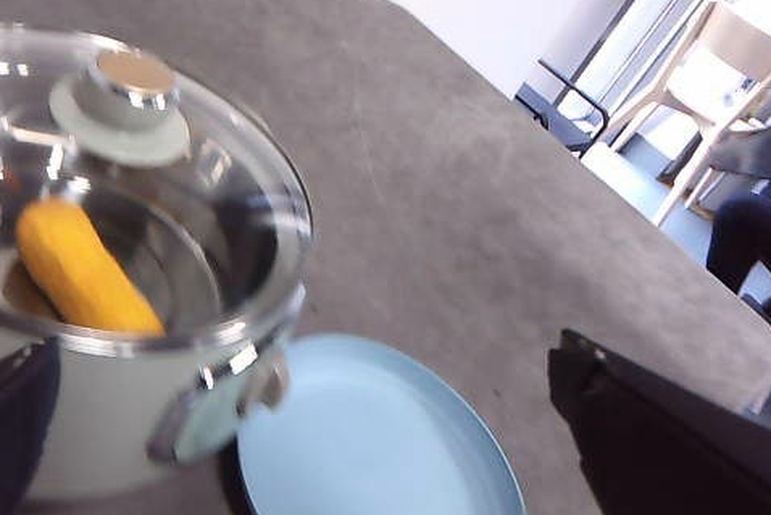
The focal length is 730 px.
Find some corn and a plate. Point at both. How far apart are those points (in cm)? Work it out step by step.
Corn: at (65, 257), depth ~ 38.9 cm
Plate: at (384, 489), depth ~ 46.0 cm
Difference across the image ~ 23.2 cm
Depth difference = 46.0 - 38.9 = 7.1 cm
Distance = sqrt(difference across the image**2 + depth difference**2) = sqrt(23.2**2 + 7.1**2) = 24.3 cm
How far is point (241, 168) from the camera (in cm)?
46.8
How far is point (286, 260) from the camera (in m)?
0.408
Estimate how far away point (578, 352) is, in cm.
10.3
